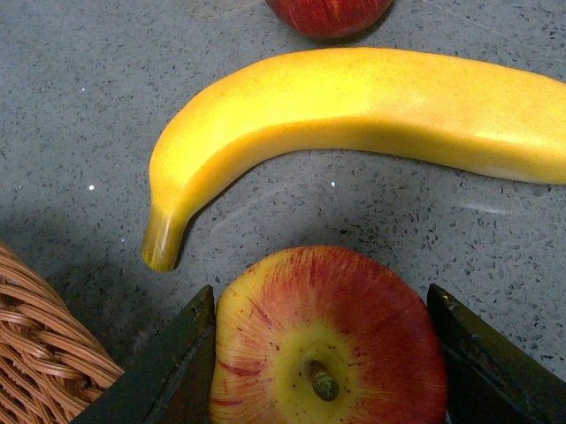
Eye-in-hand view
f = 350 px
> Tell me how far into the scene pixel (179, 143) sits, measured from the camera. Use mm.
About 151 millimeters.
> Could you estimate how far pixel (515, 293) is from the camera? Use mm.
About 131 millimeters.
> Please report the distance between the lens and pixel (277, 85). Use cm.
About 14.3 centimeters.
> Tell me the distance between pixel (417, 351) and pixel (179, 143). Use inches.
About 4.8 inches.
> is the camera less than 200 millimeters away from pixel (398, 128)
Yes.
